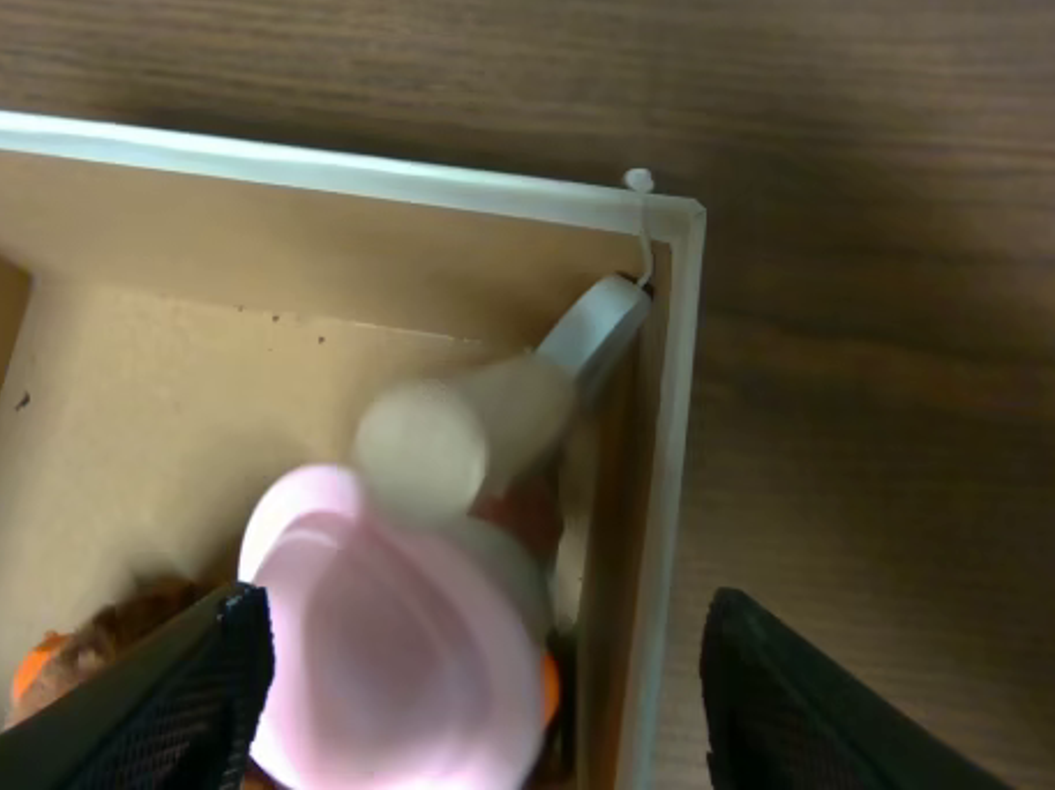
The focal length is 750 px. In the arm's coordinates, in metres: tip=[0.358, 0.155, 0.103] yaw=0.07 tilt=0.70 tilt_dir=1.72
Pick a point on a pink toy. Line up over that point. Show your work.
Pink toy: at (405, 707)
Where the gripper would land: (487, 633)
Gap right in the picture ≈ -0.013 m
Gap up in the picture ≈ -0.011 m
Picture right, in the arm's axes = (cos(yaw), sin(yaw)) = (cos(0.07), sin(0.07)) = (0.998, 0.070)
Picture up, in the arm's axes = (-sin(yaw), cos(yaw)) = (-0.070, 0.998)
Move = gap right × picture right + gap up × picture up = -0.013 × (0.998, 0.070) + (-0.011) × (-0.070, 0.998) = (-0.012, -0.012) m
New position = tip + move = (0.358, 0.155) + (-0.012, -0.012) = (0.346, 0.143) m
Length of the move = √((-0.012)² + (-0.012)²) = 0.017 m
Lined up already (within 0.02 m)? 0.017 < 0.02, so yes
